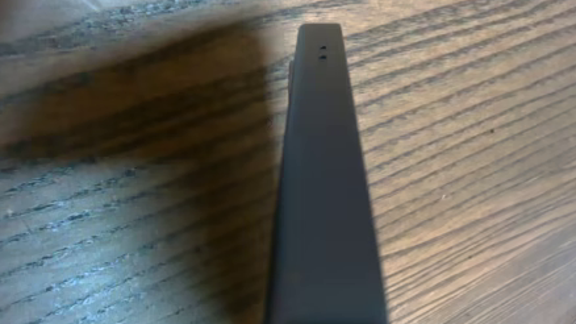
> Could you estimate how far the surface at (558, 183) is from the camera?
22.0 cm
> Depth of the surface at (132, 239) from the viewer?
10.9 cm
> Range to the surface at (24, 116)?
8.7 cm
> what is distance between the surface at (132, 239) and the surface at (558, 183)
21.7 cm
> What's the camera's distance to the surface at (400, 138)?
14.2 cm
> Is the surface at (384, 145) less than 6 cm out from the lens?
Nope
